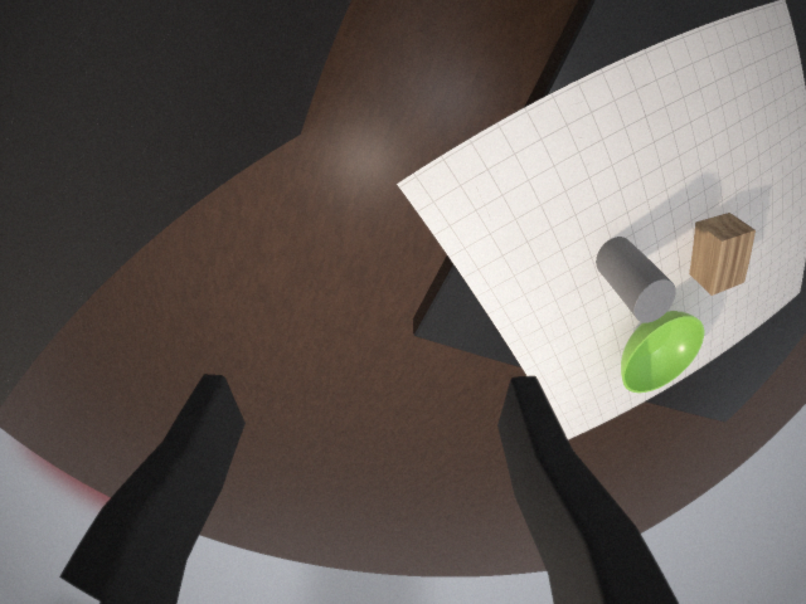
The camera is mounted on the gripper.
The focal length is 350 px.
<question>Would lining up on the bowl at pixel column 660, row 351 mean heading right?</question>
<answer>Yes.</answer>
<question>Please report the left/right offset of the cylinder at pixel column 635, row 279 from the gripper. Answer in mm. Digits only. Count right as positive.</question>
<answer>181</answer>
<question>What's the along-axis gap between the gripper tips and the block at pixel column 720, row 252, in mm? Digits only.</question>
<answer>139</answer>
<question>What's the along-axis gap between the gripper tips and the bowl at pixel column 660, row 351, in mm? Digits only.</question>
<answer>180</answer>
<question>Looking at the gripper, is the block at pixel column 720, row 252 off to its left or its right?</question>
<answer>right</answer>
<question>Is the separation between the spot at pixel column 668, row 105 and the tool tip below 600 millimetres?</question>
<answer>Yes.</answer>
